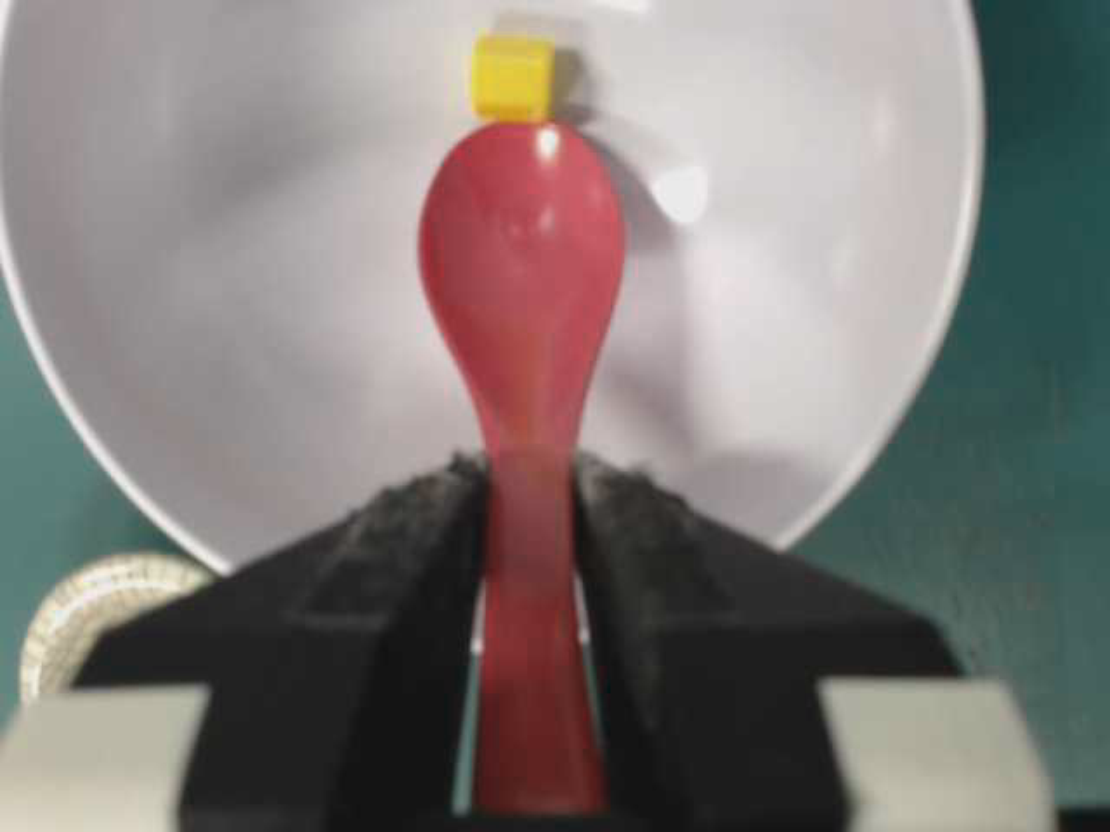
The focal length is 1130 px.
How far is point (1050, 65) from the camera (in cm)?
23.7
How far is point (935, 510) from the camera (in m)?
0.259
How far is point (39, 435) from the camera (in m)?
0.272
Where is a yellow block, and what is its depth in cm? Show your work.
Pixel: (515, 78)
Endpoints: (472, 78), (554, 78)
Size in pixels = 554 - 472 = 82 px
Physical size: about 1.6 cm
Depth = focal length * physical size / size in pixels = 1130 * 1.6 / 82 = 22.0 cm
